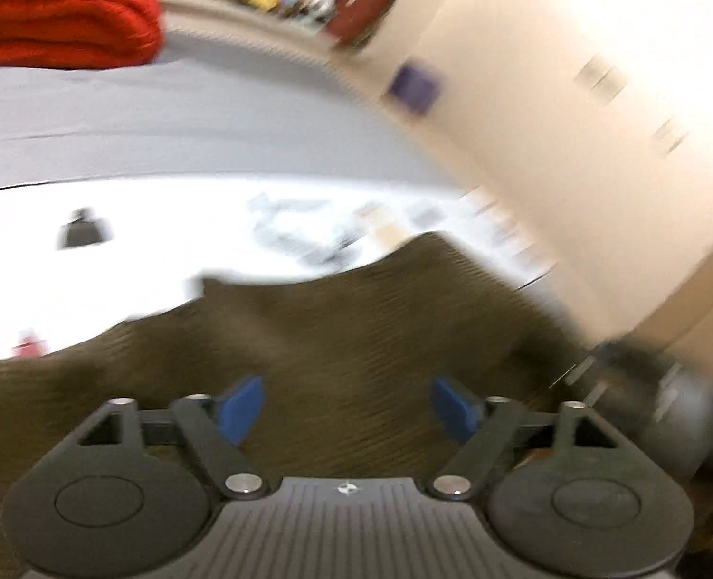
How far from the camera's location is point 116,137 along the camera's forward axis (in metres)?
0.39

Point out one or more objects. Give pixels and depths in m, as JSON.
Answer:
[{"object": "beige wall", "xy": [597, 120], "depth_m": 1.019}, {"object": "grey sheet", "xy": [170, 116], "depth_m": 0.495}]

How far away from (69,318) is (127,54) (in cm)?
65.1

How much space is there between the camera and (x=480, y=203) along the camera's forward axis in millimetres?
985

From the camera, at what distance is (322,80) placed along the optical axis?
1.16m

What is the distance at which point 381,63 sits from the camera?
56.29 inches

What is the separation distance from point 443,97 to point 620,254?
1.02 m

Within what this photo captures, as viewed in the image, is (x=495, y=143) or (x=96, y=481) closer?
(x=96, y=481)

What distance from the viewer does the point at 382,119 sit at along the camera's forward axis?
1.13m

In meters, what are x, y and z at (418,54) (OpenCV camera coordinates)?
(0.307, -1.152, 1.436)

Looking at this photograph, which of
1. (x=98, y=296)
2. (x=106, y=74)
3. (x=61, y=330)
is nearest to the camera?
(x=61, y=330)

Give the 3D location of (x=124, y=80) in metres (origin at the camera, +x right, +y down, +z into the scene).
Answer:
(-0.452, -0.415, 0.491)

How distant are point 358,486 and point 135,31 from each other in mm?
840

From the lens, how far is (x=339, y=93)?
1128 mm

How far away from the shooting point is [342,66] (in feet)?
4.57

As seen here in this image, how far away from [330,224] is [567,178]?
1127 mm

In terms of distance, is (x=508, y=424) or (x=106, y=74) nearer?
(x=508, y=424)

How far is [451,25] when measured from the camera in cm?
128.9
